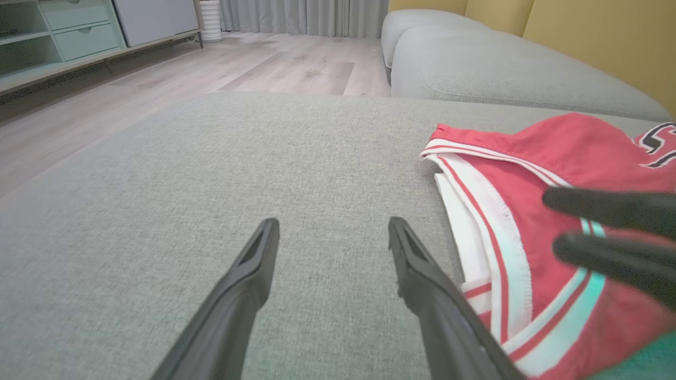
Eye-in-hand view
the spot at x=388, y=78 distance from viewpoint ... 1903 millimeters.
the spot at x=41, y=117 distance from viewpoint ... 1257 millimeters.
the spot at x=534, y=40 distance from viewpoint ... 1259 millimeters.
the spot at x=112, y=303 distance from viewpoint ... 145 millimeters.
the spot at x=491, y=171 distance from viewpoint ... 200 millimeters.
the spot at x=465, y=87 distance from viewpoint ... 593 millimeters.
